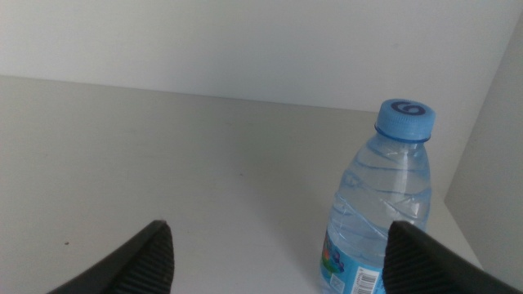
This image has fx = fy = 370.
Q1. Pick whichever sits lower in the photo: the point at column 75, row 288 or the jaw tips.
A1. The point at column 75, row 288.

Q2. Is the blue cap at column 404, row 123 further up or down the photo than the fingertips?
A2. Up.

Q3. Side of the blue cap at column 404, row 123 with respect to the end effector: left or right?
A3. Right.

